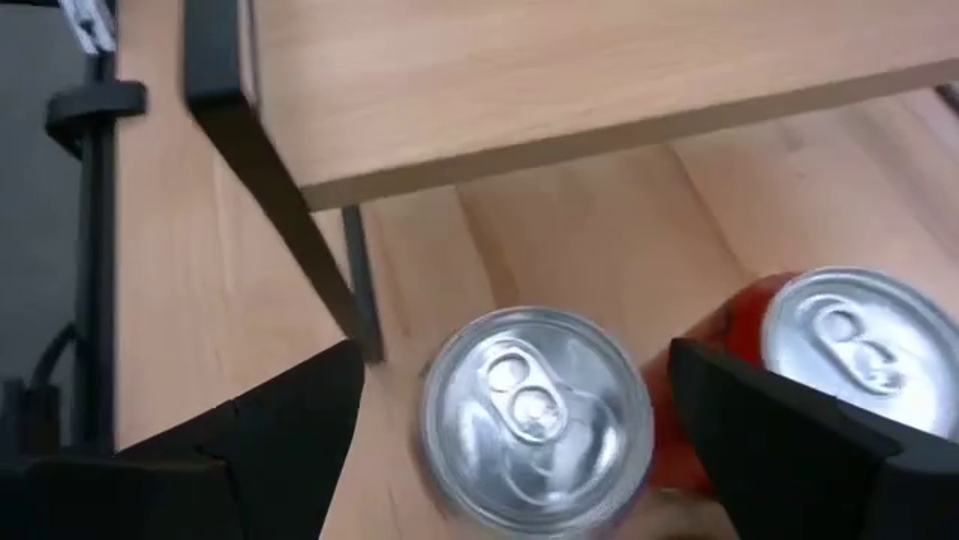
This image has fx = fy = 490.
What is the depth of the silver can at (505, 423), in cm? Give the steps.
True span ≈ 5.9 cm
Edges: (420, 423), (652, 423)
Apparent span = 652 - 420 = 232 px
Distance from the camera = focal length · true span / apparent span = 490 · 5.9 / 232 = 12.5 cm
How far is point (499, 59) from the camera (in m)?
0.140
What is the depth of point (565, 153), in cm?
13.5
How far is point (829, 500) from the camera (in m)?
0.064
